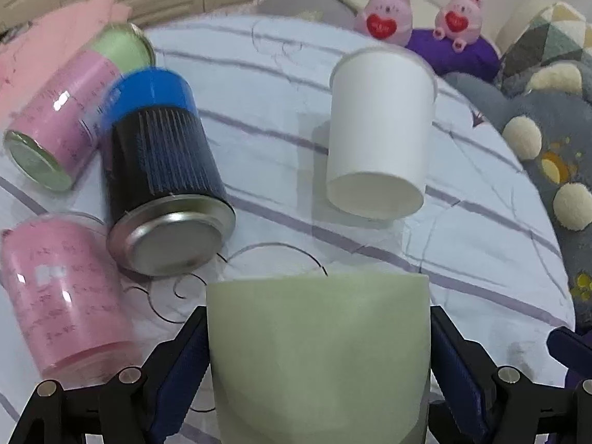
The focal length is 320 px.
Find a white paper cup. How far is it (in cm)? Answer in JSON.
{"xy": [378, 135], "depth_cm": 15.2}
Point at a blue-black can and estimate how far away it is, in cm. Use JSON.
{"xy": [159, 165], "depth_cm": 12.5}
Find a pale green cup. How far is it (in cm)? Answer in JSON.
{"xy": [324, 382], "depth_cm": 7.8}
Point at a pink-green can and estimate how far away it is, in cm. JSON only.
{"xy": [71, 114], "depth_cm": 15.1}
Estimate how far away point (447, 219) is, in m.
0.193
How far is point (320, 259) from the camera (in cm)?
17.2
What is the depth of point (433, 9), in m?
1.002
